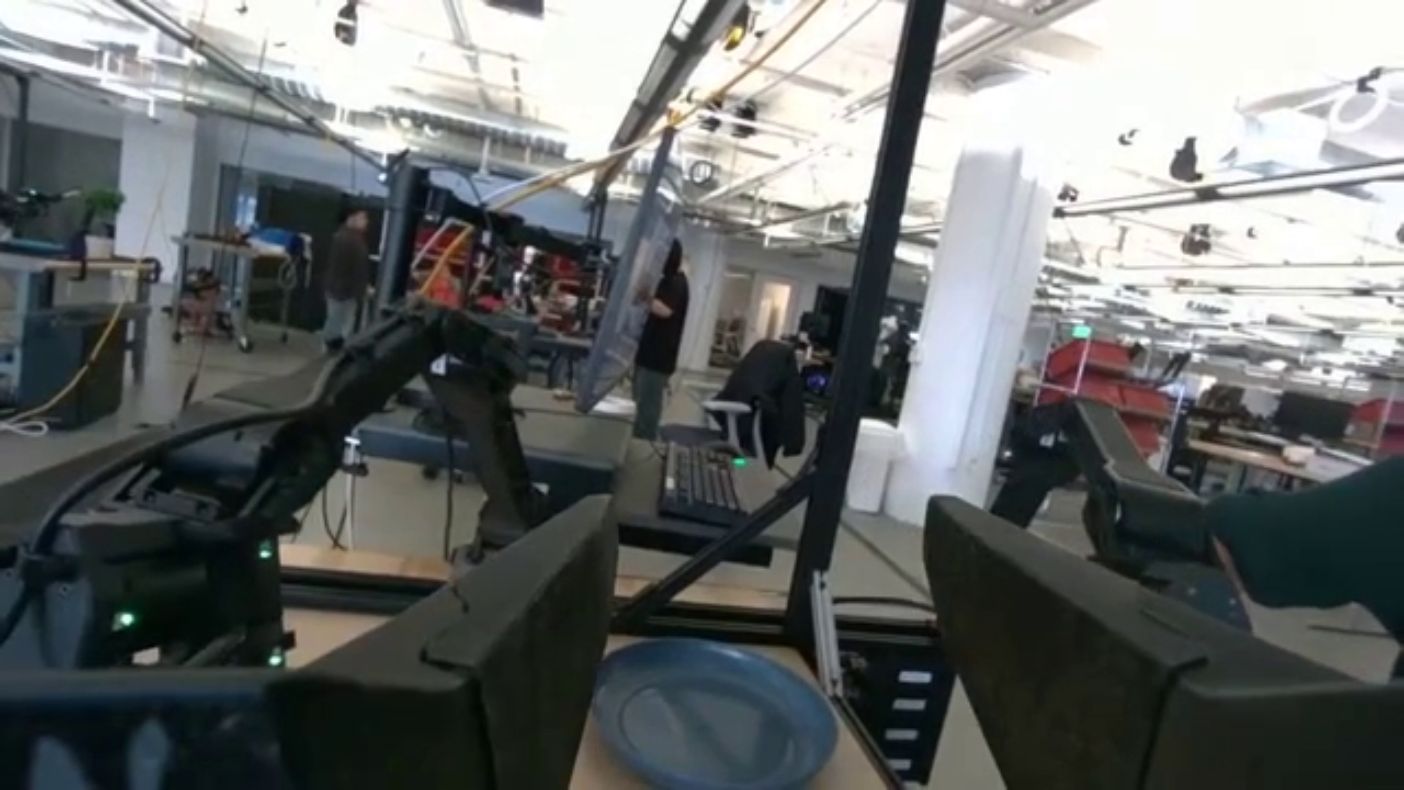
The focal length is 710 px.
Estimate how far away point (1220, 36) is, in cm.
346.4
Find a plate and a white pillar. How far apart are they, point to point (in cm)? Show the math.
Plate: at (714, 720), depth ≈ 72.5 cm
White pillar: at (988, 266), depth ≈ 409.6 cm
Difference across the image ≈ 195.8 cm
Depth difference = 409.6 − 72.5 = 337.1 cm
Straight-line distance = √(difference across the image² + depth difference²) = √(195.8² + 337.1²) = 389.8 cm
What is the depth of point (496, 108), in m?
5.343
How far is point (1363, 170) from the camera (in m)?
3.919
